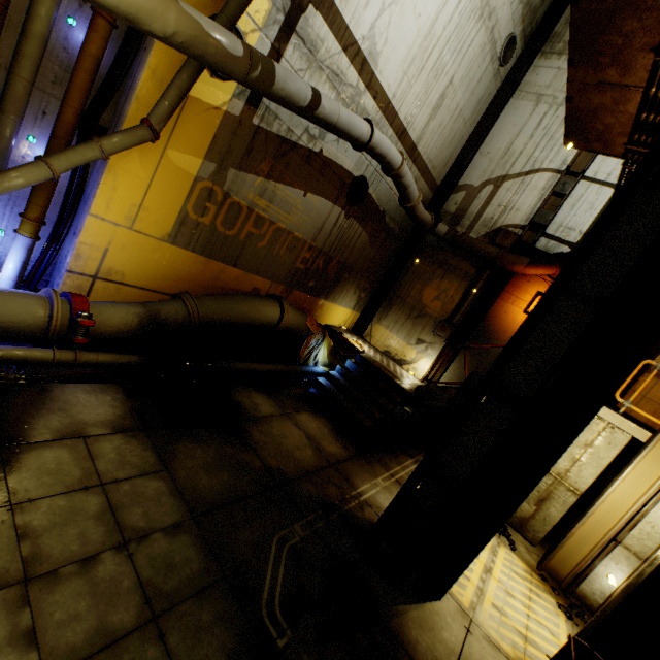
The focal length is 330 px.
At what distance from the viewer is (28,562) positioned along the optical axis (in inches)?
108

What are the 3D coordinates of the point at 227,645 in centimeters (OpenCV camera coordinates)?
(-92, 283, 296)

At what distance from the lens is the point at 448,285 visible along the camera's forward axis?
37.9ft

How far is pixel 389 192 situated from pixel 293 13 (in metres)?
5.27

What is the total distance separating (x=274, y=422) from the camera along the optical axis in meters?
6.61

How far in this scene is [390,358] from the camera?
486 inches

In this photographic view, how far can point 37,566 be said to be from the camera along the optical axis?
275cm

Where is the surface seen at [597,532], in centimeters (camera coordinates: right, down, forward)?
(537, 407, 662)

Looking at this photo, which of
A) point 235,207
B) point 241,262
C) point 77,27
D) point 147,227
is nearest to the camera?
point 77,27

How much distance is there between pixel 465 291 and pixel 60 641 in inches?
450

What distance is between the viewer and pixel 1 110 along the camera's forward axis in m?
4.24

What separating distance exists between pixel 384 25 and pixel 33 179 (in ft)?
24.3

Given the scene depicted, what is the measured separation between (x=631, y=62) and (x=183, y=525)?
8.98 meters

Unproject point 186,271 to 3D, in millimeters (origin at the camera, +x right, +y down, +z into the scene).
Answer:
(-3086, -1250, 7078)

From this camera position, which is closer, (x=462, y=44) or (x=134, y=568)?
(x=134, y=568)

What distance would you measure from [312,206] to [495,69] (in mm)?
8045

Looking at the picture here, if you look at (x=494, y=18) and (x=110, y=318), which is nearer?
(x=110, y=318)

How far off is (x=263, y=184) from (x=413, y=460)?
7546mm

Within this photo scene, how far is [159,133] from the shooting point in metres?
5.12

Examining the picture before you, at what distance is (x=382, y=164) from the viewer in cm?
789

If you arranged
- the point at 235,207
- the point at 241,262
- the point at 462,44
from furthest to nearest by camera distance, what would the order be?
the point at 462,44
the point at 241,262
the point at 235,207

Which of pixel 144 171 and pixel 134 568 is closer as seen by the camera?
pixel 134 568

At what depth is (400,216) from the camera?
11.4 meters
